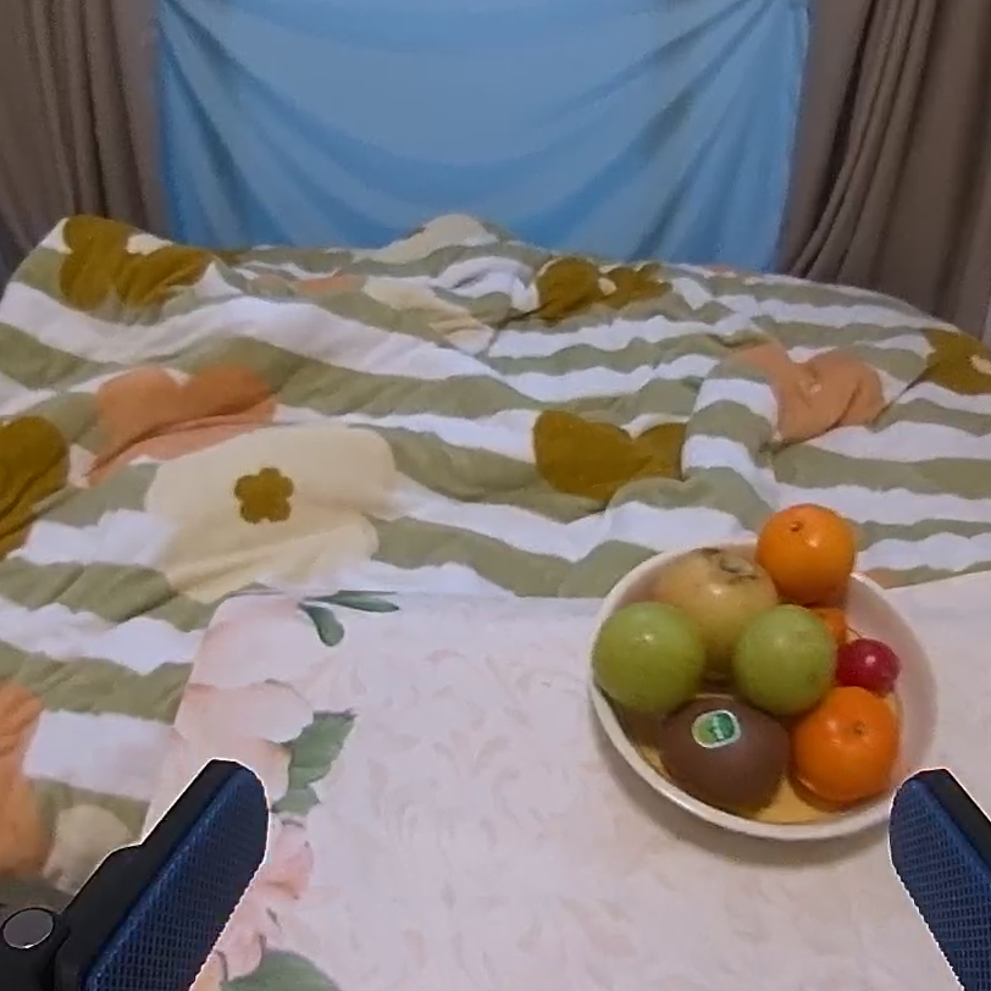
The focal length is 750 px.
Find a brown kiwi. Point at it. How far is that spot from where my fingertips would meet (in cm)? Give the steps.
Where the fingertips would meet: pixel (582, 751), depth ≈ 13.1 cm
Brown kiwi: pixel (725, 747), depth ≈ 34.1 cm
Forward = object depth - fingertip depth = 34.1 - 13.1 = 21.0 cm
Right of the fingertips ≈ 6.7 cm
Down from the fingertips ≈ 5.5 cm
Total distance = √(forward² + right² + down²) = √(21.0² + 6.7² + 5.5²) = 22.7 cm
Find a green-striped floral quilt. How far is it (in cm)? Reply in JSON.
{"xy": [344, 470], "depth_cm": 78.3}
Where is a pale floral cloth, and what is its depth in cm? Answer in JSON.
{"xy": [564, 983], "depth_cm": 29.5}
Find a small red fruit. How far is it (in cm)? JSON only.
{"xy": [869, 665], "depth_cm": 37.9}
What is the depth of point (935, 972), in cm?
29.7
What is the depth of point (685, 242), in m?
1.538
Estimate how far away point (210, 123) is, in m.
1.239
